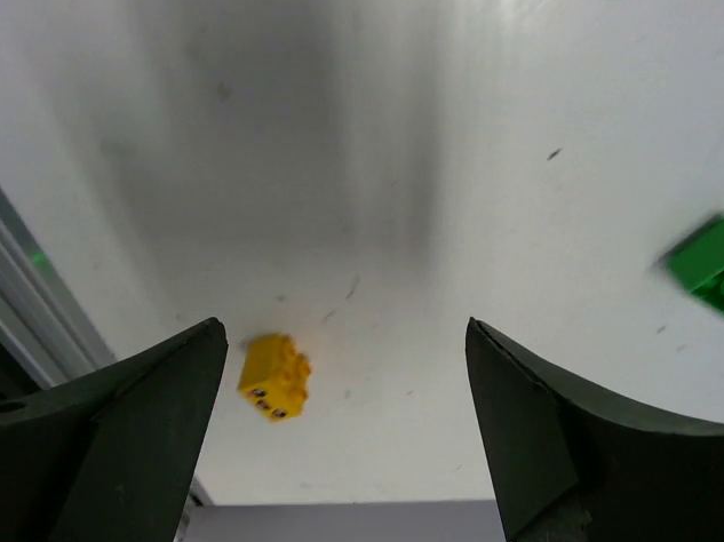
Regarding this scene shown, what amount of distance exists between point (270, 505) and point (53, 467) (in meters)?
0.397

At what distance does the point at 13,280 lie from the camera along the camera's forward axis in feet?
0.718

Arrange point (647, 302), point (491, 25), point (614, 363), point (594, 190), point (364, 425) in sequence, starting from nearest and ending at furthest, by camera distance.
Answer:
point (491, 25)
point (594, 190)
point (647, 302)
point (614, 363)
point (364, 425)

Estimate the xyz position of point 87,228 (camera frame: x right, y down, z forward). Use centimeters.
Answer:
(-12.2, -1.9, 19.9)

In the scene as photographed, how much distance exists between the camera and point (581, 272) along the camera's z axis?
0.208m

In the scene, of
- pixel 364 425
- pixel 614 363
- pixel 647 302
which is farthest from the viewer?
pixel 364 425

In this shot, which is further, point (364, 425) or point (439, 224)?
point (364, 425)

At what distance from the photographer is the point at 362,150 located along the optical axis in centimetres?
17.2

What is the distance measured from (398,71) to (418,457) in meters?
0.262

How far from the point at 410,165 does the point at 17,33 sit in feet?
0.463

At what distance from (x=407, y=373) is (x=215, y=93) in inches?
6.87

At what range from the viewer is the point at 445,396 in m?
0.270

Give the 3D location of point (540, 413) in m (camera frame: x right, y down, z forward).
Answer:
(0.035, 0.028, 0.086)

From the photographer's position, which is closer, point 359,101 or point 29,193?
point 359,101

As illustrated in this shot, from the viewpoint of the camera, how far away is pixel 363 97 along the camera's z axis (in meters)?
0.160

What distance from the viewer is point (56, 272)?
21.6 cm

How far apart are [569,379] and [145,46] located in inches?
6.42

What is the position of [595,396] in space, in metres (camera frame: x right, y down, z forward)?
(0.044, 0.024, 0.083)

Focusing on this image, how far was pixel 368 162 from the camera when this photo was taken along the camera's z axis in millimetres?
176

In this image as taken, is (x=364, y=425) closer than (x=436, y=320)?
No

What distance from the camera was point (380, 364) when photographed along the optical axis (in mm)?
252

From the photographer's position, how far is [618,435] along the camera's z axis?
6.0 cm

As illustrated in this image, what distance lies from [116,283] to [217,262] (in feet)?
0.182
